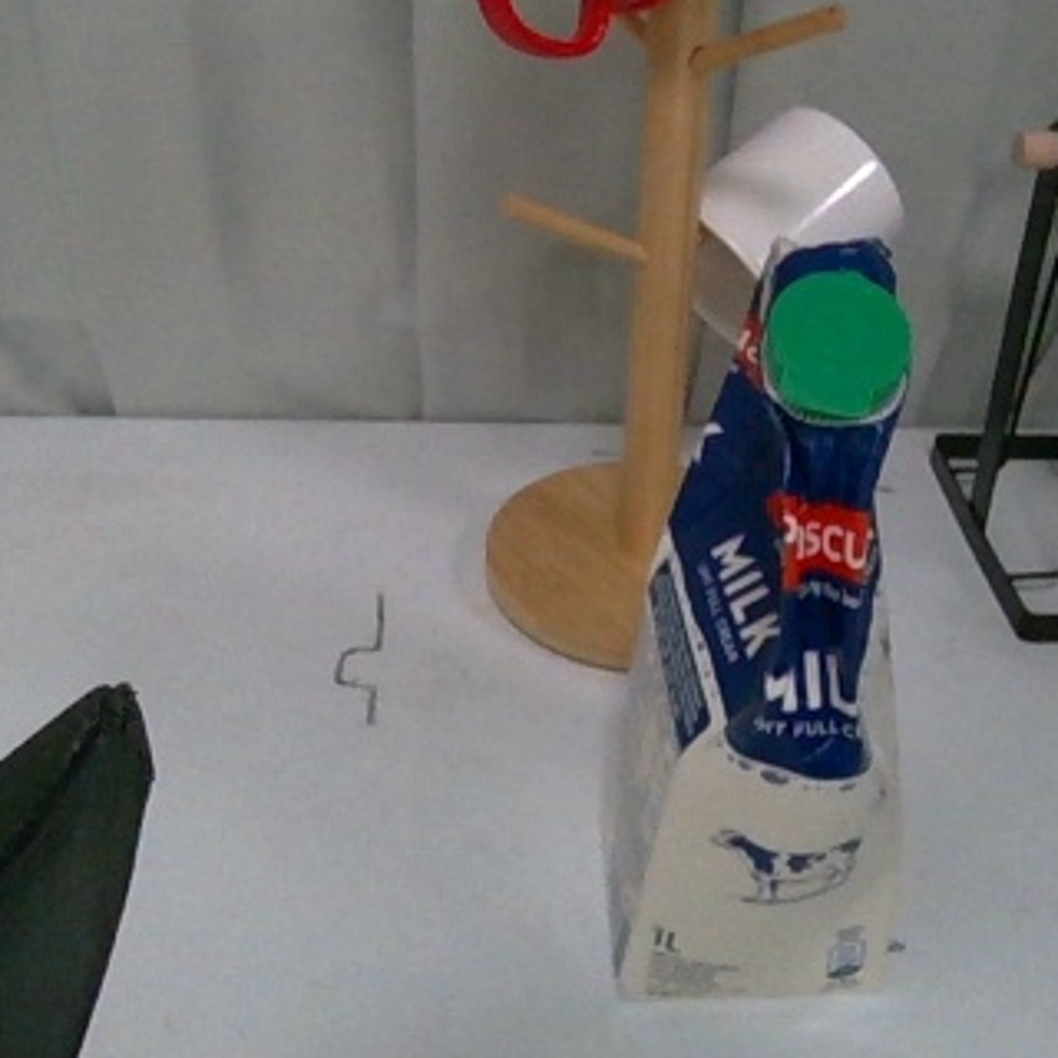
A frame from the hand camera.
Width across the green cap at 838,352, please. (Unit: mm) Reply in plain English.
About 29 millimeters, judging by the image.
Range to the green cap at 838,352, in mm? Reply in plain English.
It's roughly 254 millimeters from the lens.
